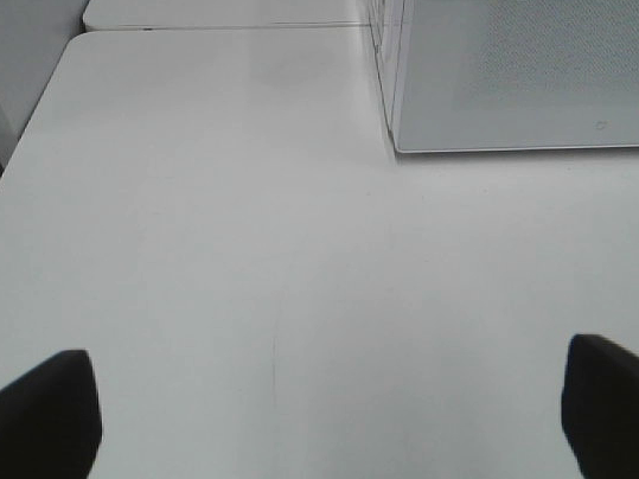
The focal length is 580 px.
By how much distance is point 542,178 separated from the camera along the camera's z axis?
0.516 m

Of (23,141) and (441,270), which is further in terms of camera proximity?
(23,141)

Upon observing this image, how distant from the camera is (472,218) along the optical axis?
0.485m

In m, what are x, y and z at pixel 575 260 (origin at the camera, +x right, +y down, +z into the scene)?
(0.198, 0.016, 0.454)

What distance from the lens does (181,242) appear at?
0.474 m

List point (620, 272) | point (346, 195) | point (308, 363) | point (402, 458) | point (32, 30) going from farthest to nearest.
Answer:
point (32, 30)
point (346, 195)
point (620, 272)
point (308, 363)
point (402, 458)

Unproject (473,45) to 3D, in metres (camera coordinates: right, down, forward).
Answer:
(0.116, -0.147, 0.440)

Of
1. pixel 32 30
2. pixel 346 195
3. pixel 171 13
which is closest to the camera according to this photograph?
pixel 346 195

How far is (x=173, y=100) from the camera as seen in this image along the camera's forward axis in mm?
604

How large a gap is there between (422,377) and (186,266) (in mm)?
197

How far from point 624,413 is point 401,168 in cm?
43.9

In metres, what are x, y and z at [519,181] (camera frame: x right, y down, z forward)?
(0.176, -0.051, 0.514)

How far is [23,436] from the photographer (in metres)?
0.095

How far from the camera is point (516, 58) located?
0.453 m

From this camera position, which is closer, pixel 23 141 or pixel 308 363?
pixel 308 363

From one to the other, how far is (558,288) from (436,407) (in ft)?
0.456

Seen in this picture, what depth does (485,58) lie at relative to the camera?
451mm

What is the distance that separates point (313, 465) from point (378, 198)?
0.234 meters

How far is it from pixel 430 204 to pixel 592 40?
174mm

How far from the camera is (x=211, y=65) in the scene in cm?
64.8

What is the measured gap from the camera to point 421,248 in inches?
18.31

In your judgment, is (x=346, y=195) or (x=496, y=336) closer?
(x=496, y=336)

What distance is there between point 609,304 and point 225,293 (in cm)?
28.1
